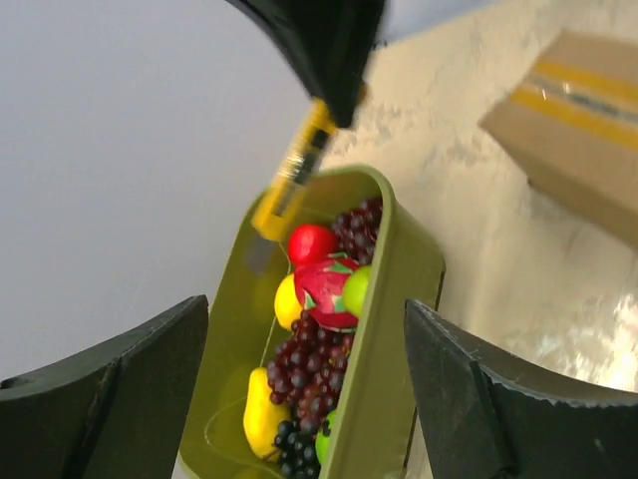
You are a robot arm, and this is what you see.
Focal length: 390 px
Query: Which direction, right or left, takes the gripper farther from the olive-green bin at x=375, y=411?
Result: left
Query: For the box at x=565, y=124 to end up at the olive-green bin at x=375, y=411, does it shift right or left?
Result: left
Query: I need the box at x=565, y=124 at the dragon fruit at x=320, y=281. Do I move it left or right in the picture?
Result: left
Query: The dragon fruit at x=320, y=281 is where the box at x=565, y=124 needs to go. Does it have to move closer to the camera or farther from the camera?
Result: farther
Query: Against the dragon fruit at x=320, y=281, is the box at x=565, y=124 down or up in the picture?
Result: up
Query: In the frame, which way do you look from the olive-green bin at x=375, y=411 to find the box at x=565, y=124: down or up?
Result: up
